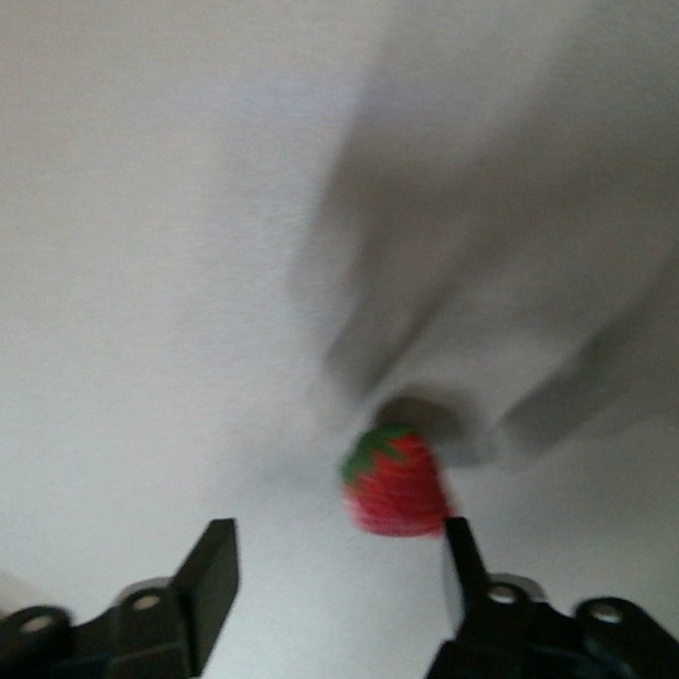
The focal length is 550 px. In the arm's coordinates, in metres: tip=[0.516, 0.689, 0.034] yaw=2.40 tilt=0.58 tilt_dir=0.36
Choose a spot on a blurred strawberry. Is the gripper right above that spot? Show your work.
Blurred strawberry: pixel (399, 485)
Where the gripper would land: (346, 522)
Error right in the picture: about 0.016 m
Error up in the picture: about 0.018 m
Picture right, in the arm's axes = (cos(yaw), sin(yaw)) = (cos(2.40), sin(2.40)) = (-0.737, 0.675)
Picture up, in the arm's axes = (-sin(yaw), cos(yaw)) = (-0.675, -0.737)
Move = error right * picture right + error up * picture up = 0.016 * (-0.737, 0.675) + 0.018 * (-0.675, -0.737) = (-0.024, -0.002) m
New position = tip + move = (0.516, 0.689) + (-0.024, -0.002) = (0.492, 0.687) m
Length of the move = sqrt((-0.024)^2 + (-0.002)^2) = 0.024 m
Lined up (within 0.02 m)? 0.024 >= 0.02, so no
